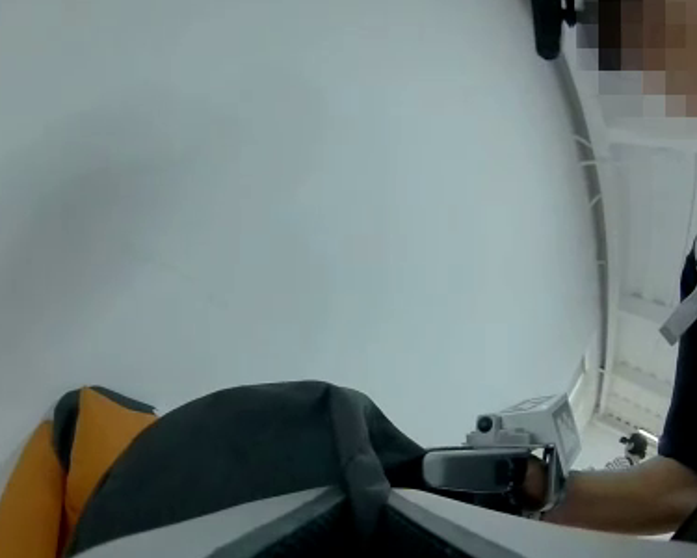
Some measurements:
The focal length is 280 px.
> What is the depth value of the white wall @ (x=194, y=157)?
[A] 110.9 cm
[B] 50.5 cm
[B] 50.5 cm
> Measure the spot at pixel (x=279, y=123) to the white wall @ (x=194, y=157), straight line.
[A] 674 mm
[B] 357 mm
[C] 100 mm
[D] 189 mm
[D] 189 mm
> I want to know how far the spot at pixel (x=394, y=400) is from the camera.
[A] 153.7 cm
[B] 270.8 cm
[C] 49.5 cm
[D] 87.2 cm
[D] 87.2 cm
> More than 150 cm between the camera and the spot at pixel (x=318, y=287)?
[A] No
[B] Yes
[A] No
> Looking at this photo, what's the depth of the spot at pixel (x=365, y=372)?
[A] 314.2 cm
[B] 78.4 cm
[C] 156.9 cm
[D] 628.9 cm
[B] 78.4 cm
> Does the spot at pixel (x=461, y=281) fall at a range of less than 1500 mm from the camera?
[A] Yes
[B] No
[A] Yes
